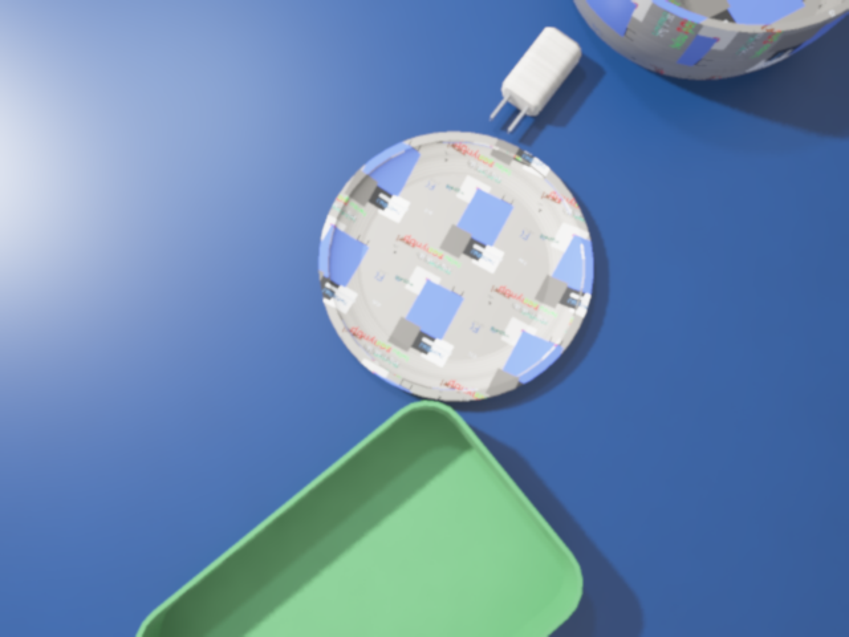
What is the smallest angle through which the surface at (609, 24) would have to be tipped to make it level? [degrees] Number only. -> 81
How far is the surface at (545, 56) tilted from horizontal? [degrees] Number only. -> 0
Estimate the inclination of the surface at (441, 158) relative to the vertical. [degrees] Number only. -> 68
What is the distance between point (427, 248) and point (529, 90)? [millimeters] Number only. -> 107
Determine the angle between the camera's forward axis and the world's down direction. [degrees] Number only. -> 9
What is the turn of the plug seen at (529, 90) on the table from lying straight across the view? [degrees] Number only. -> 53
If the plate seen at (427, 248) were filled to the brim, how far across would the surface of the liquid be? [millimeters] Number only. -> 144
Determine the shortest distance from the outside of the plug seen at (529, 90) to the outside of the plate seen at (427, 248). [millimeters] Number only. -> 7
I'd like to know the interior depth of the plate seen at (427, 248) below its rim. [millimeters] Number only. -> 9
